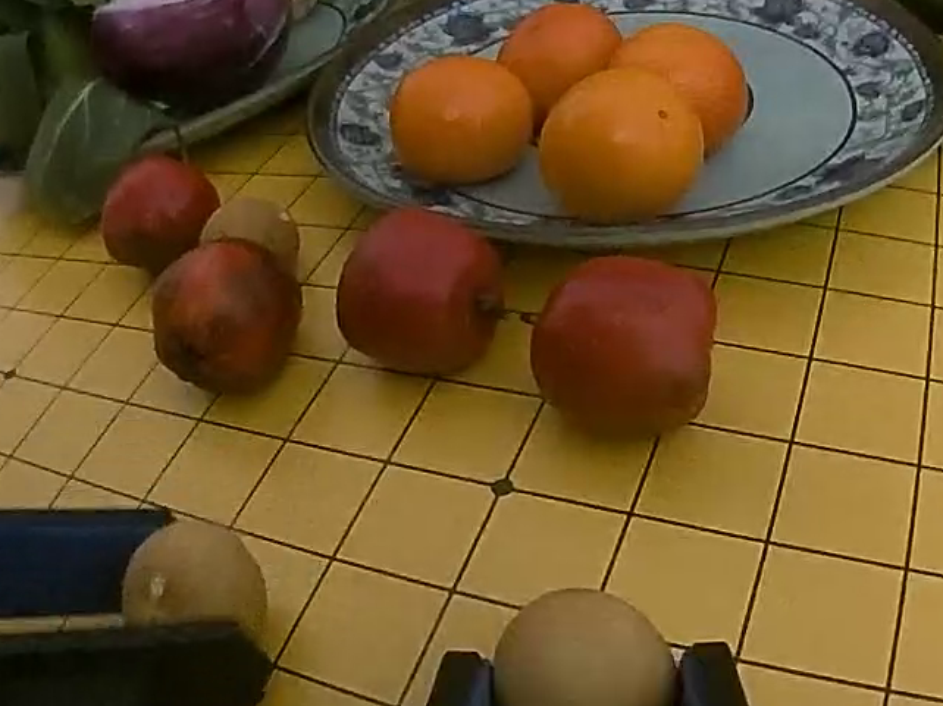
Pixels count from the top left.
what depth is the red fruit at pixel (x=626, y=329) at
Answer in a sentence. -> It's 144 millimetres away.
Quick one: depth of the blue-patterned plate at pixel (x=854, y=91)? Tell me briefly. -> 229 millimetres.
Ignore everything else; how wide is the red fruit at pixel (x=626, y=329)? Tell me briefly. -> Best guess: 30 millimetres.
